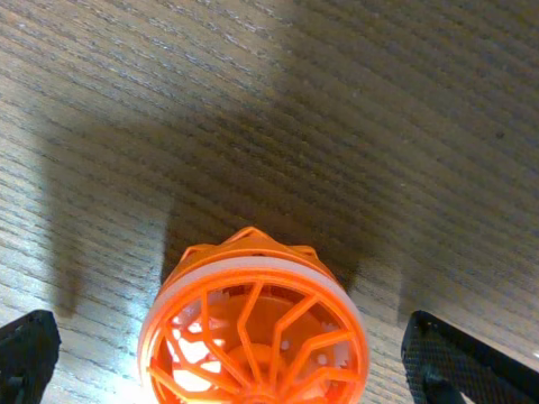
Question: How far is it from the fingertips to the orange toy at (x=252, y=338)? Roughly is fine. Don't use digits.
Answer: two centimetres

